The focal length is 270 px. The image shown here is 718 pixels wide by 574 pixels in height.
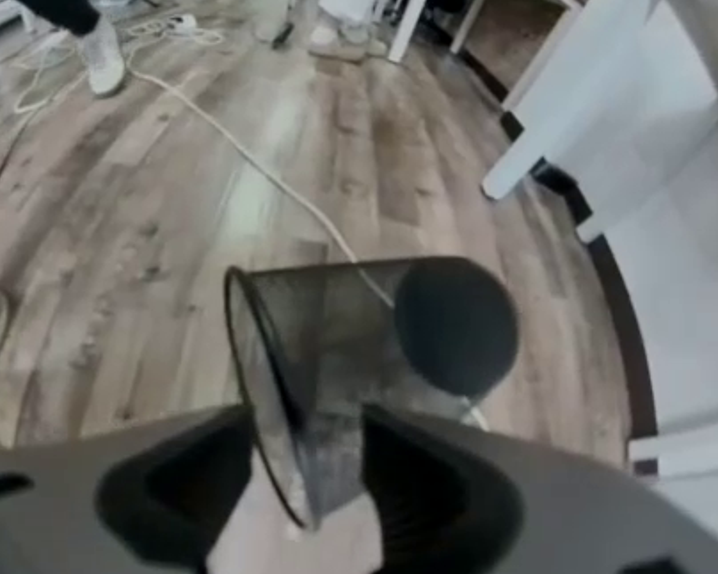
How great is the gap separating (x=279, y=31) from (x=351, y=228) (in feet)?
3.894

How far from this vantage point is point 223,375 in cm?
30.5

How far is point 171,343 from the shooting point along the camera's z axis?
0.955 feet

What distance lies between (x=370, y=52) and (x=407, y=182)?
952 mm

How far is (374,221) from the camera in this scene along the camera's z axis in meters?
0.520

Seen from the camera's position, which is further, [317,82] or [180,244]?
[317,82]

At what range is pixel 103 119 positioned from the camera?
0.374 meters

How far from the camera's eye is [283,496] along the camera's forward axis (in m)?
0.268

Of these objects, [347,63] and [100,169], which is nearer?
[100,169]

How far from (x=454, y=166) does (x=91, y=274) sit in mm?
894

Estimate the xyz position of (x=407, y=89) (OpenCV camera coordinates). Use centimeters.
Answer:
(22.9, -78.9, 94.0)

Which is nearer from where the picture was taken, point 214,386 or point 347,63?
point 214,386

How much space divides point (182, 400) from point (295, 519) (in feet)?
0.681

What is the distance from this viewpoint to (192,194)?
1.286ft

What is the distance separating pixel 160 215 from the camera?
13.85 inches

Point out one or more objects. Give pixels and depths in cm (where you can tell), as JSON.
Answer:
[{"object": "wastebasket", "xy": [349, 338]}, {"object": "plank floor", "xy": [137, 203], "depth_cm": 34.2}]

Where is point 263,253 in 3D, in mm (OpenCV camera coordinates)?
(-150, -54, 401)

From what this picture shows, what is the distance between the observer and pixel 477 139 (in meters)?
0.924
